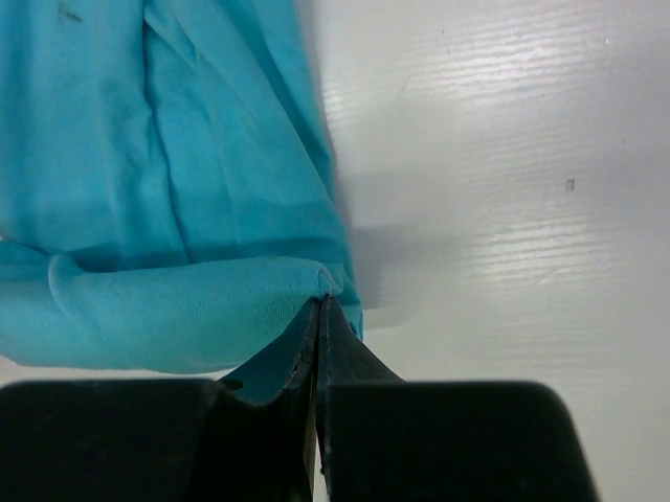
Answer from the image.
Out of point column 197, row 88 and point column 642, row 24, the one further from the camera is point column 197, row 88.
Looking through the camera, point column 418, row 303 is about 20.4cm away.
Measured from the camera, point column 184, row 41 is 17.8cm away.
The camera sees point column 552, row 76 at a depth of 16.5cm.
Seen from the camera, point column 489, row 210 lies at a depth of 18.5cm.
